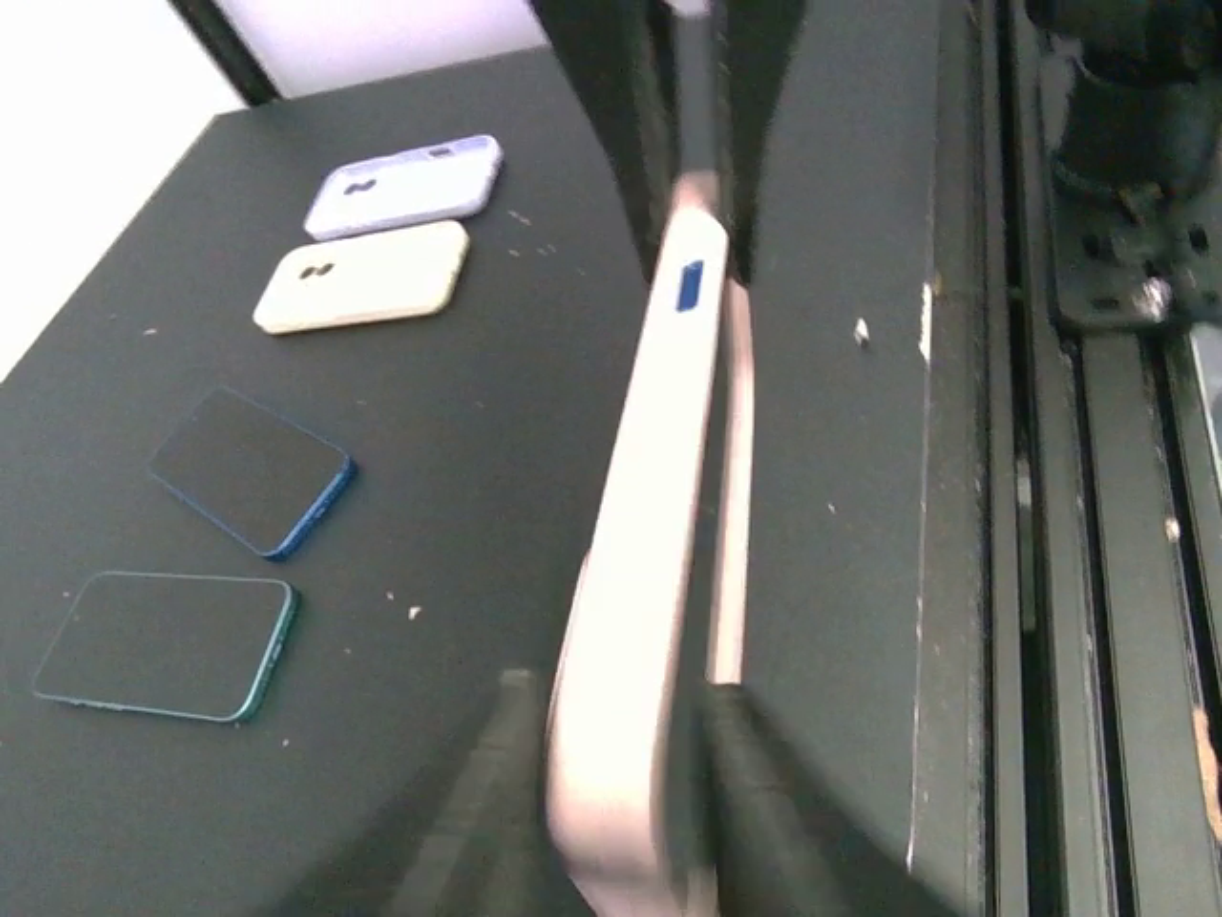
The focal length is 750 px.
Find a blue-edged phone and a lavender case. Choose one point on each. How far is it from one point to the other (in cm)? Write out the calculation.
Blue-edged phone: at (254, 472), depth ≈ 43.2 cm
Lavender case: at (405, 186), depth ≈ 56.0 cm
Difference across the image ≈ 22.0 cm
Depth difference = 56.0 - 43.2 = 12.8 cm
Straight-line distance = sqrt(difference across the image^2 + depth difference^2) = sqrt(22.0^2 + 12.8^2) = 25.5 cm
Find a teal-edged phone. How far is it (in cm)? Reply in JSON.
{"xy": [165, 644], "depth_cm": 38.1}
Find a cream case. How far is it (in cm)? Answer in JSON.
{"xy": [365, 277], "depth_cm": 51.5}
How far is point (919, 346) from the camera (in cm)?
35.0
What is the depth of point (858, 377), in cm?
35.1
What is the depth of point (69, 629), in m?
0.409
